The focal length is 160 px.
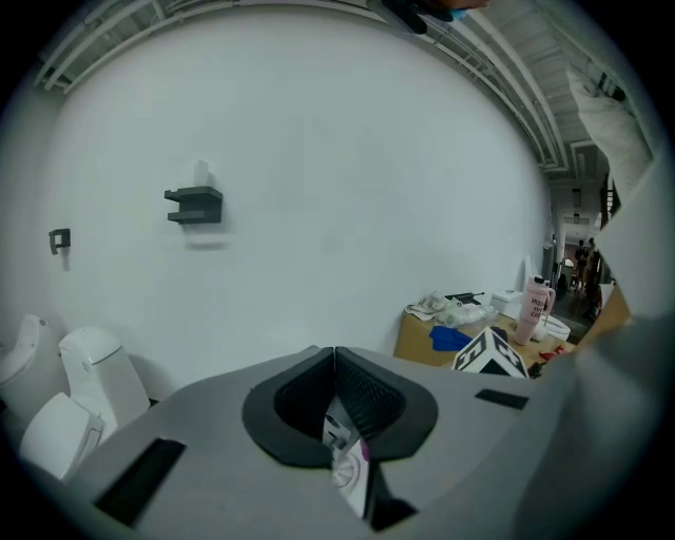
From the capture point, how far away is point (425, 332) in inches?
20.99

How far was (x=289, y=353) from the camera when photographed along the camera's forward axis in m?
0.588

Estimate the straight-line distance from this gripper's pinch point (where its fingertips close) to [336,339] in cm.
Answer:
56.9

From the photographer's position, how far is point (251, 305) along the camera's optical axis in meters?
0.519

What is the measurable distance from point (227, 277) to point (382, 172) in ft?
2.245

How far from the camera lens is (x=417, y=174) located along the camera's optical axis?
0.582 m

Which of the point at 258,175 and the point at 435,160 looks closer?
the point at 258,175

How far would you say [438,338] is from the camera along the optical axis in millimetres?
471

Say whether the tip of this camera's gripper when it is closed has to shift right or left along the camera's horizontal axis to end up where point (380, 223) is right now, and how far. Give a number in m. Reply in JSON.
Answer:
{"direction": "right", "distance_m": 0.158}

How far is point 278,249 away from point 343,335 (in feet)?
1.399

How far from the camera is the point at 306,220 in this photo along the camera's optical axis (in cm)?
51.3

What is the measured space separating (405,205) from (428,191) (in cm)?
15.8

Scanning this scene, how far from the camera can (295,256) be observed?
1.731 ft

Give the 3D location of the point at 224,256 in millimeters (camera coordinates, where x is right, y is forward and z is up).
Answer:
(-375, 467, 47)

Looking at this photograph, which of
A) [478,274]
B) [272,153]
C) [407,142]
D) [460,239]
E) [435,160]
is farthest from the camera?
[478,274]

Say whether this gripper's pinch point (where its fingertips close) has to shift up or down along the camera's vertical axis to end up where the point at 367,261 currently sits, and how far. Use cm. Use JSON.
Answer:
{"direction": "up", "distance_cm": 9.1}

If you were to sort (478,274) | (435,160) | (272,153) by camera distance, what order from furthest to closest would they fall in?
(478,274) → (435,160) → (272,153)

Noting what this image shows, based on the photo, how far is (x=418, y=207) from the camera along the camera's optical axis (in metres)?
0.611

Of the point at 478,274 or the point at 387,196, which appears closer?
the point at 387,196

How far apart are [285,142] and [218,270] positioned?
0.490 m

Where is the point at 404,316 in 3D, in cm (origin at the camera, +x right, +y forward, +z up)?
(30.5, 66.7, -20.7)

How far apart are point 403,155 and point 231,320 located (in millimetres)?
940

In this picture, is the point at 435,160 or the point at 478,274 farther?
the point at 478,274

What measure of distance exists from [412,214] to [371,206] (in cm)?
19.7

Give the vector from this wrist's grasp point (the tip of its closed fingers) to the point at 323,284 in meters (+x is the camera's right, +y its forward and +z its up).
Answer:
(-0.056, 0.461, 0.005)

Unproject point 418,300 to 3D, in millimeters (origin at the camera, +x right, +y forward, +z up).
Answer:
(388, 702, -140)

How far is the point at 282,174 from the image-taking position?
0.462 metres
